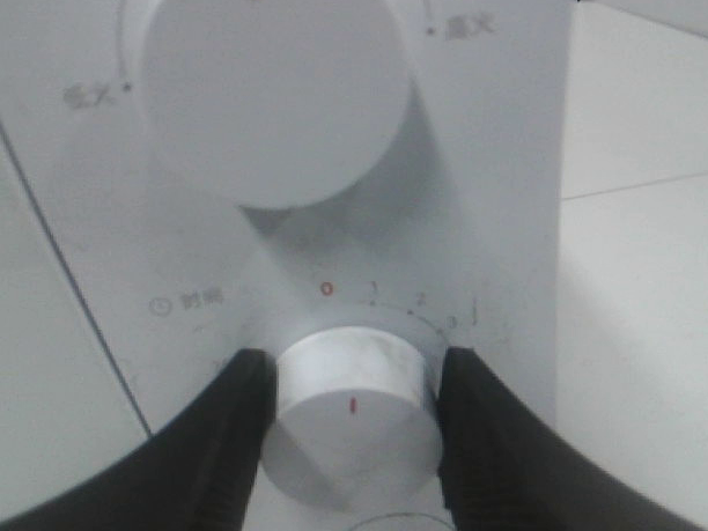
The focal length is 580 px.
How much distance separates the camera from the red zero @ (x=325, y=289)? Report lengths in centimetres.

11.1 cm

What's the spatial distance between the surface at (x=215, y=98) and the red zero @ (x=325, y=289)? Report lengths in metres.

0.046 m

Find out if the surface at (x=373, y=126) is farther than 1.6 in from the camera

Yep

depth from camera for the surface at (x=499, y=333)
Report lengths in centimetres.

12.0 cm

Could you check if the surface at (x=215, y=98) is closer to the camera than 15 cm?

Yep

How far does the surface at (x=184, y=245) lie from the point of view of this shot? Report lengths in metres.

0.104 m

